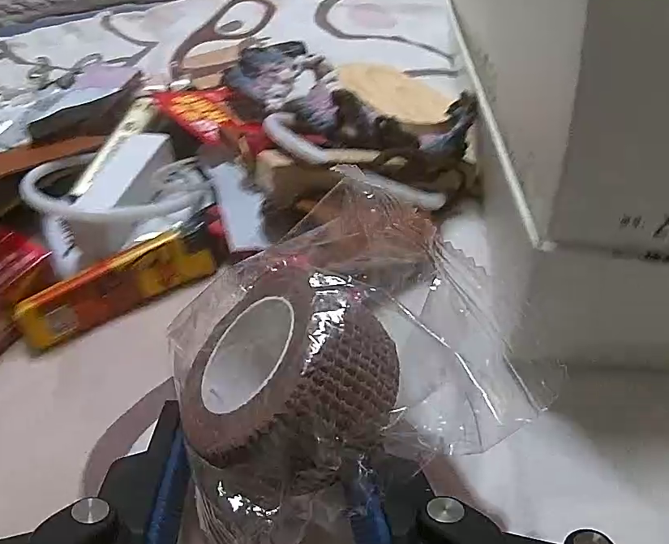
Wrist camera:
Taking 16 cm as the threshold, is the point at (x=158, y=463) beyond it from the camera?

No

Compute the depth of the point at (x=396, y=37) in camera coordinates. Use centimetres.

About 38.0 cm from the camera.

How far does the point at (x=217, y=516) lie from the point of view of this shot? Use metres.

Close to 0.092 m.

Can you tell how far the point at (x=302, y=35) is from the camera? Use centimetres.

It's roughly 38.6 cm from the lens.

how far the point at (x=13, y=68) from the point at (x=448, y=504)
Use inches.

It comes to 22.6 in.

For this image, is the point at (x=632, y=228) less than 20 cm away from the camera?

Yes

